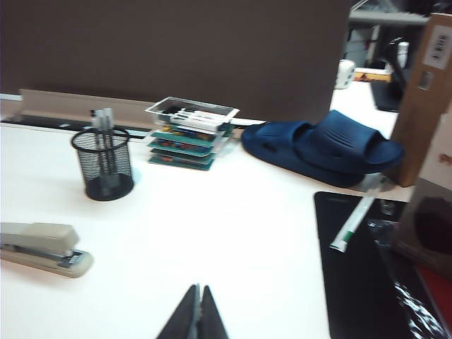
Q1. Say whether the arm needs to shift left or right to align with the stapler at (38,245).
A1. left

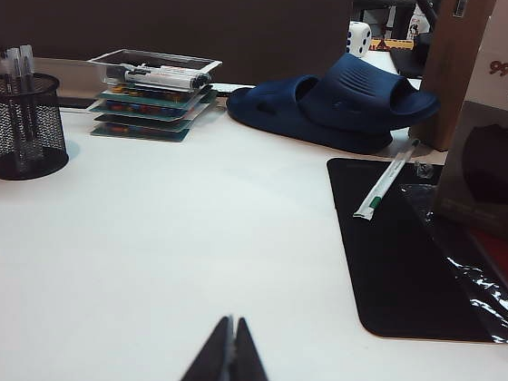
Q2. Say whether the arm needs to shift left or right to align with the pen cup.
A2. left

